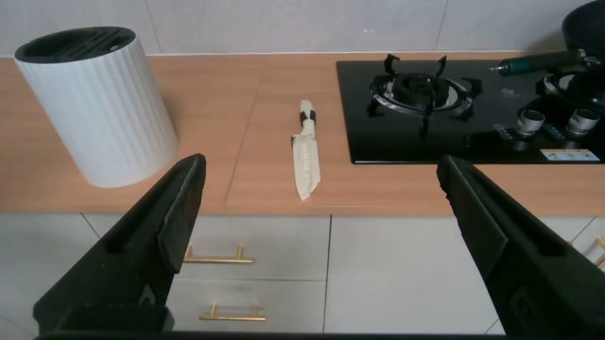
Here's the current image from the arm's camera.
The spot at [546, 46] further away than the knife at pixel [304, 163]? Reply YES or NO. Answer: YES
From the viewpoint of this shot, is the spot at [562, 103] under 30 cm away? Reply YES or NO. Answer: NO
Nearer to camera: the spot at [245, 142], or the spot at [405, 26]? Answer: spot at [245, 142]
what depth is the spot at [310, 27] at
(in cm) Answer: 85.1
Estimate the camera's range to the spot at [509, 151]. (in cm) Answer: 51.0
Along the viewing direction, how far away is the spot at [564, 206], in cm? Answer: 44.4
